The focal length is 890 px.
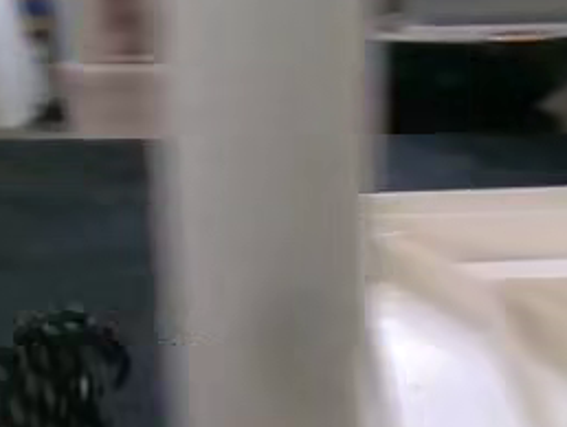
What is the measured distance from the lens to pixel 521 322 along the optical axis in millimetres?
505

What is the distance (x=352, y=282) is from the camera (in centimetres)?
12.5

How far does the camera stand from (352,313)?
126mm

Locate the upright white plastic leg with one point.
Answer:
(262, 313)

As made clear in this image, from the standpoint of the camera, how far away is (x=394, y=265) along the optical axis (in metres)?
0.591

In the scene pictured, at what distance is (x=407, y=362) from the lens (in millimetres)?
452

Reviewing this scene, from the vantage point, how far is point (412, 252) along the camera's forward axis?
609 millimetres
